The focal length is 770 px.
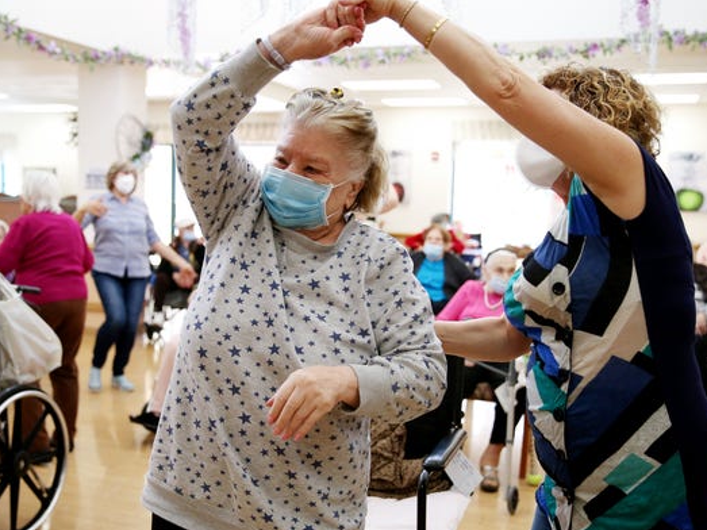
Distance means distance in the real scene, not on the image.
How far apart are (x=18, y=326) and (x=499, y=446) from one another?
2.45 meters

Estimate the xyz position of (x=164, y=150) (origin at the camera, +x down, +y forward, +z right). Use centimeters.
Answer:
(-199, 1333, -330)

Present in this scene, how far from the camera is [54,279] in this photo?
3.87 meters

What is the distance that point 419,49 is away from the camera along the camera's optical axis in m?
7.21

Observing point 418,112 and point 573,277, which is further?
point 418,112

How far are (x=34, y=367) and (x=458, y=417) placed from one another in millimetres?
1738

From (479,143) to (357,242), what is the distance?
11.3 metres

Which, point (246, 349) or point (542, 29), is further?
point (542, 29)

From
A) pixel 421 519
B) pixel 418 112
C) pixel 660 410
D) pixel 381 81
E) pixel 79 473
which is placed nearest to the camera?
pixel 660 410

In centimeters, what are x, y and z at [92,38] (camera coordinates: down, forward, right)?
(-207, 701, -239)

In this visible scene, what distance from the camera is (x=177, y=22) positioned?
23.2 ft

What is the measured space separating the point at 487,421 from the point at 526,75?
14.5ft

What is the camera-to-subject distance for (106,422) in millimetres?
4581

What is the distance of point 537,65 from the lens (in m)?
7.60

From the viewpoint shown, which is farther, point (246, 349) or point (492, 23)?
point (492, 23)

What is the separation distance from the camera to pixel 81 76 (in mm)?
7792

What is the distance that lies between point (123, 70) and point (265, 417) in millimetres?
7178

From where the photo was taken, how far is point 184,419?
1.19 meters

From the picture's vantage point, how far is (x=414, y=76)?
892 cm

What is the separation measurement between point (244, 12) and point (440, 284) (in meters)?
3.28

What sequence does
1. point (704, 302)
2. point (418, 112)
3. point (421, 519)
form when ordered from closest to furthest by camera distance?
point (421, 519) < point (704, 302) < point (418, 112)

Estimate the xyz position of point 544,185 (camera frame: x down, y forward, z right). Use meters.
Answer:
(-0.13, 1.28, 0.31)

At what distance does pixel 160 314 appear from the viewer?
24.3 ft
